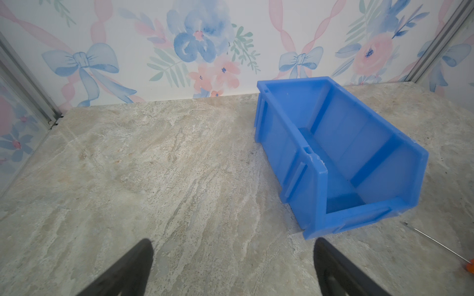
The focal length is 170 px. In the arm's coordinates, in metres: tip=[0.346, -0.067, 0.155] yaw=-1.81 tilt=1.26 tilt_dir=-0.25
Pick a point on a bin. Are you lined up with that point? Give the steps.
Bin: pixel (348, 165)
Going straight down, the gripper lands at: (229, 290)
Error right in the image ≈ 0.218 m
Error up in the image ≈ 0.165 m
Image right, in the arm's axes = (cos(yaw), sin(yaw)) = (cos(-1.81), sin(-1.81)) = (-0.237, -0.972)
Image up, in the arm's axes = (-sin(yaw), cos(yaw)) = (0.972, -0.237)
Move = error right × image right + error up × image up = 0.218 × (-0.237, -0.972) + 0.165 × (0.972, -0.237) = (0.109, -0.251) m
New position = tip + move = (0.346, -0.067) + (0.109, -0.251) = (0.455, -0.318) m
Distance to move = √(0.109² + (-0.251)²) = 0.274 m
Lined up (within 0.02 m)? 0.274 ≥ 0.02, so no
